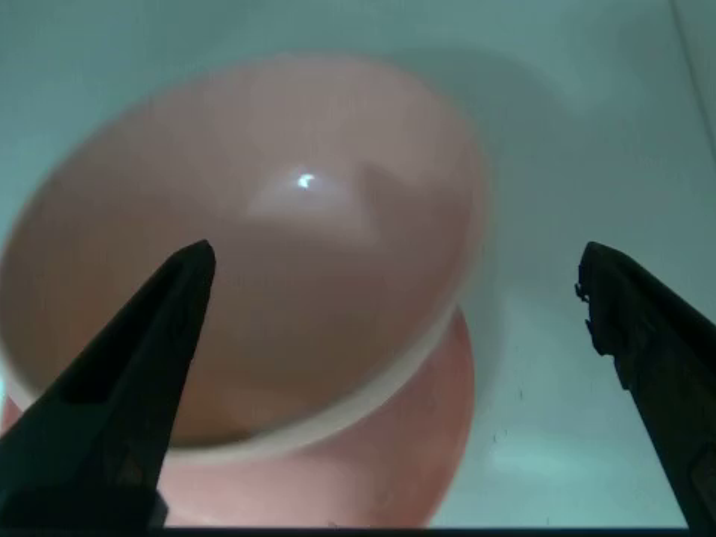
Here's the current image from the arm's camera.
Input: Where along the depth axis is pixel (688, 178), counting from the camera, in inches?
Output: 7.5
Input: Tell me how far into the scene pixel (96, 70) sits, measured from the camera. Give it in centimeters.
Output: 28.2
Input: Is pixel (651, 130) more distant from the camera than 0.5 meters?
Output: nope
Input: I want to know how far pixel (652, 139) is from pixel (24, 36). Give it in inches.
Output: 14.7
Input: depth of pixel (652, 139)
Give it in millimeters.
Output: 203
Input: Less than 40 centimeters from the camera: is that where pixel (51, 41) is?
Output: yep
